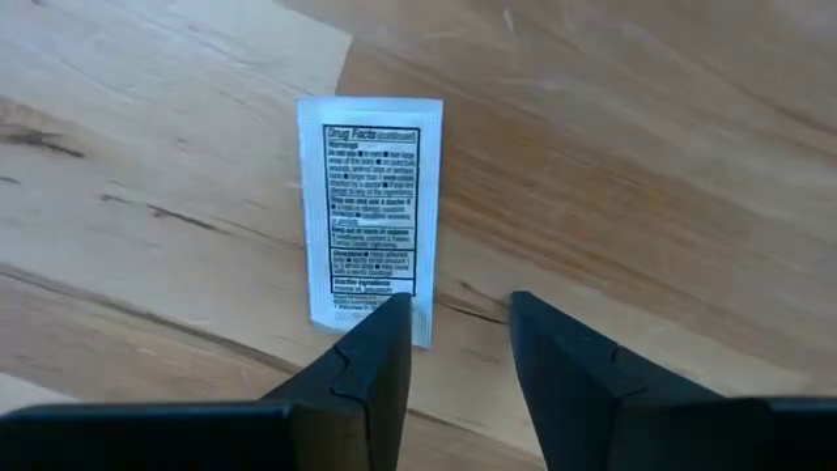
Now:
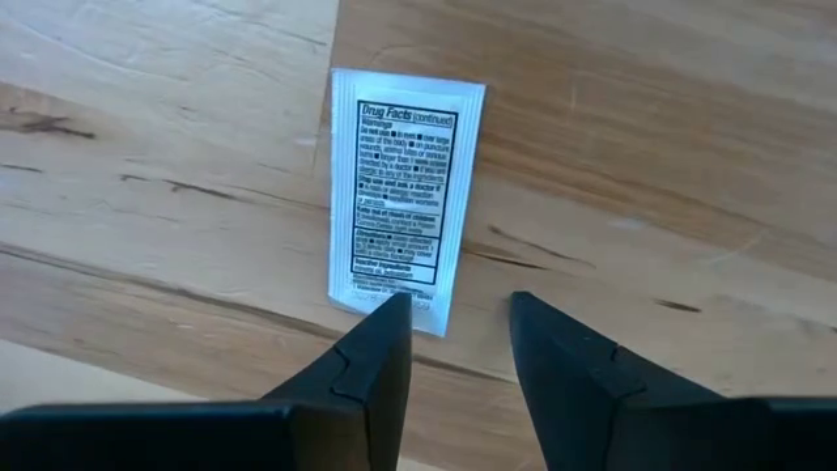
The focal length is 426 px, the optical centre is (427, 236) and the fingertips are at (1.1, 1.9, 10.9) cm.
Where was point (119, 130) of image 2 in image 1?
[109, 152]
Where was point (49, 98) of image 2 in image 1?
[42, 115]
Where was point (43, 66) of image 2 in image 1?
[44, 84]
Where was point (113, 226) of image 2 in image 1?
[85, 244]
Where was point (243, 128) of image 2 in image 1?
[234, 165]
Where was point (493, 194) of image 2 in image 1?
[464, 250]
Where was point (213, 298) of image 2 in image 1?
[179, 325]
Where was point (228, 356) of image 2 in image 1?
[186, 384]
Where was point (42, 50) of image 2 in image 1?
[46, 70]
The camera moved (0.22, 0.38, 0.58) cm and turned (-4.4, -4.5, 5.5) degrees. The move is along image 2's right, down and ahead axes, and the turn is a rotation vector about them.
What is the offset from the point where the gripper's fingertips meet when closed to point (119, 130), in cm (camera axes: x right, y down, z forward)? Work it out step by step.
Match in image 1: (109, 152)
Lens distortion: small
Corrected for the turn = (109, 152) rotated by (4.4, 4.5, -5.5) degrees = (146, 151)
Parallax in x = 146 - 119 = 27 px
Pixels from centre = 146 - 427 = -281 px
Depth = (focal length * move right - pixels from centre * move ahead) / parallax = (426 * 0.22 - (-281) * 0.58) / 27 = (93.72 - (-162.98)) / 27 = 256.7 / 27 = 9.5 cm
Right of the camera = (x - centre x) * depth / focal length = (119 - 427) * 9.5 / 426 = -6.9 cm
Down from the camera = (y - centre y) * depth / focal length = (130 - 236) * 9.5 / 426 = -2.4 cm
From the fingertips = (right, down, depth) - fingertips = (-6.9, -2.4, 9.5) - (1.1, 1.9, 10.9) = (-8.0, -4.3, -1.4) cm
Between the fingers? no
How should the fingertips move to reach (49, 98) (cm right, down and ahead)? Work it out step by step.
Match in image 1: (42, 115)
Lens distortion: small
Corrected for the turn = (42, 115) rotated by (4.4, 4.5, -5.5) degrees = (81, 123)
Parallax in x = 81 - 49 = 32 px
Pixels from centre = 81 - 427 = -346 px
Depth = (focal length * move right - pixels from centre * move ahead) / parallax = (426 * 0.22 - (-346) * 0.58) / 32 = (93.72 - (-200.68)) / 32 = 294.4 / 32 = 9.2 cm
Right of the camera = (x - centre x) * depth / focal length = (49 - 427) * 9.2 / 426 = -8.2 cm
Down from the camera = (y - centre y) * depth / focal length = (98 - 236) * 9.2 / 426 = -3.0 cm
From the fingertips = (right, down, depth) - fingertips = (-8.2, -3.0, 9.2) - (1.1, 1.9, 10.9) = (-9.3, -4.9, -1.7) cm
Between the fingers? no
